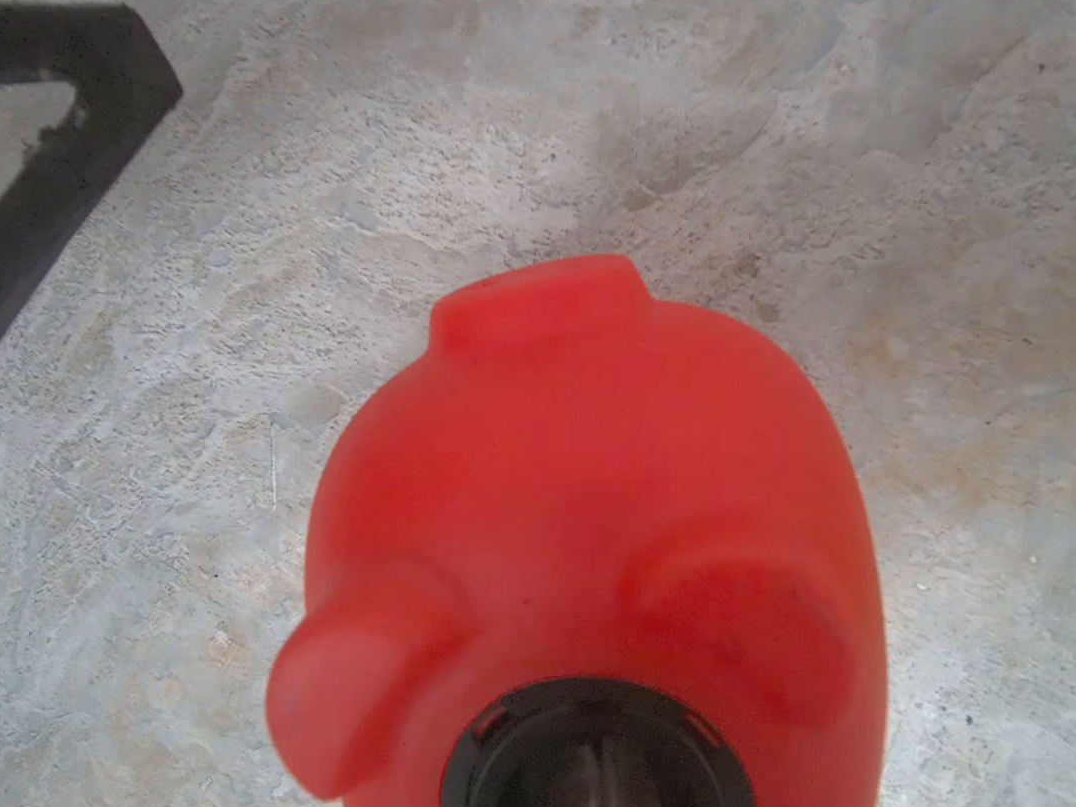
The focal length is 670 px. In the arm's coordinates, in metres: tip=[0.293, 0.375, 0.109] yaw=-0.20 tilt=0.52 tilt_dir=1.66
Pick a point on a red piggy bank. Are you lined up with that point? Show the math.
Red piggy bank: at (592, 545)
Going straight down, the gripper lands at: (656, 588)
Gap right in the picture ≈ 0.000 m
Gap up in the picture ≈ 0.031 m
Picture right, in the arm's axes = (cos(yaw), sin(yaw)) = (cos(-0.20), sin(-0.20)) = (0.980, -0.199)
Picture up, in the arm's axes = (-sin(yaw), cos(yaw)) = (0.199, 0.980)
Move = gap right * picture right + gap up * picture up = 0.000 * (0.980, -0.199) + 0.031 * (0.199, 0.980) = (0.006, 0.030) m
Goal = tip + move = (0.293, 0.375) + (0.006, 0.030) = (0.299, 0.405) m
Length of the move = sqrt(0.006^2 + 0.030^2) = 0.031 m
Lined up (within 0.02 m)? 0.031 >= 0.02, so no
